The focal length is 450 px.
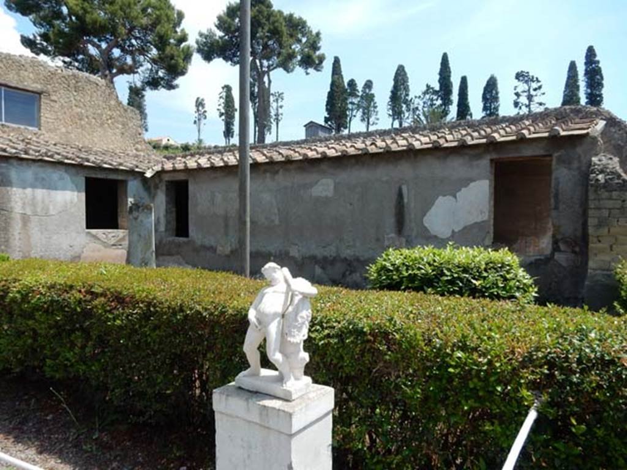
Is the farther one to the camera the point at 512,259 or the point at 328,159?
the point at 328,159

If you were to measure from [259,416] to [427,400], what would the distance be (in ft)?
3.28

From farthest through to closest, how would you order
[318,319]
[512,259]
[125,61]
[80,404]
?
[125,61] > [512,259] > [80,404] > [318,319]

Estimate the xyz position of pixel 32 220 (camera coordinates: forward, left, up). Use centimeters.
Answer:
(1070, 672, 36)

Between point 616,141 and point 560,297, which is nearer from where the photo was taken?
point 560,297

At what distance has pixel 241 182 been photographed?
23.5 ft

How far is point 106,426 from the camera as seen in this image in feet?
13.2

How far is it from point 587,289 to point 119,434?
653cm

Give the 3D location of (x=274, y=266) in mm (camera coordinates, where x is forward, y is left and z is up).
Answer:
(2549, 225, -180)

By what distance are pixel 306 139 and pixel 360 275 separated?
9.32m

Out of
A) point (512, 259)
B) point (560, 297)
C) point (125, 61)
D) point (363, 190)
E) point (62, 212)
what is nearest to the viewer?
point (512, 259)

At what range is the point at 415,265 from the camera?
5898 mm

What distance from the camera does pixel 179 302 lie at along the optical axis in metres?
3.49

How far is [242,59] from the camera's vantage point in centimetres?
698

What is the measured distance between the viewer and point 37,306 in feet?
14.0

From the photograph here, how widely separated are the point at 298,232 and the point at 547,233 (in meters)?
7.58

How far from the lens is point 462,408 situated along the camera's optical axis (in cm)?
254

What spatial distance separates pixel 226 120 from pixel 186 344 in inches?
2183

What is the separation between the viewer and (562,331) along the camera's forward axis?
2.57 meters

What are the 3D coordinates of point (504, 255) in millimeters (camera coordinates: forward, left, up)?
(6078, -2596, -279)

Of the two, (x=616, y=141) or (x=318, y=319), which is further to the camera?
(x=616, y=141)

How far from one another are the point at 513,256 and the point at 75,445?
561 cm

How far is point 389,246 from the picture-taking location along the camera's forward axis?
8523 mm
